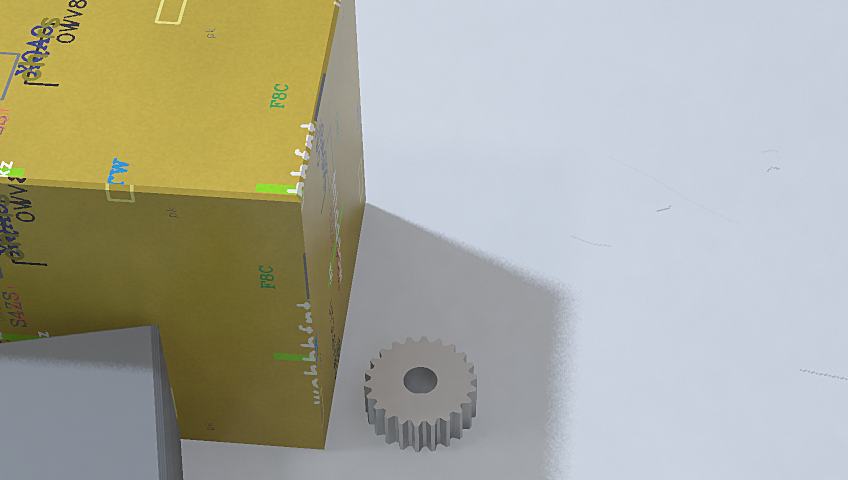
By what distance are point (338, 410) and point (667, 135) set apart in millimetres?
108

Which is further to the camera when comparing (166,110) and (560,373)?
(560,373)

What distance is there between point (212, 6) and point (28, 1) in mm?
35

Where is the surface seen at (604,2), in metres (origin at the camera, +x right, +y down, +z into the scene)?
(0.045, -0.060, 0.448)

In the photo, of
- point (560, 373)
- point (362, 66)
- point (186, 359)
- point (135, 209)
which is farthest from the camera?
point (362, 66)

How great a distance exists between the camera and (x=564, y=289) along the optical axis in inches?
15.15

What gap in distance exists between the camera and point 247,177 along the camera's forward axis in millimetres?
306

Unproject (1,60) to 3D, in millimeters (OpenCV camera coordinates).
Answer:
(-77, -33, 326)

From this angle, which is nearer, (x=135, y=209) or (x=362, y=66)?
(x=135, y=209)

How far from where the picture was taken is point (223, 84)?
1.054 ft

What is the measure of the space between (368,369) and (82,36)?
0.288 ft

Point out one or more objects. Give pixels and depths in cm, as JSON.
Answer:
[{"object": "gear", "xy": [416, 410], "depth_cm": 35.3}]

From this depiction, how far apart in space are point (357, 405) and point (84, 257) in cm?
7.3

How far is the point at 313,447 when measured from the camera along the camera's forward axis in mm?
356

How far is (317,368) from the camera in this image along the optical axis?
33.8 cm

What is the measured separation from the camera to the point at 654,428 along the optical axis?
36.0cm

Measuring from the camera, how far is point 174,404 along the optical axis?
350mm

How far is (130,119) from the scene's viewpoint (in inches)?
12.42
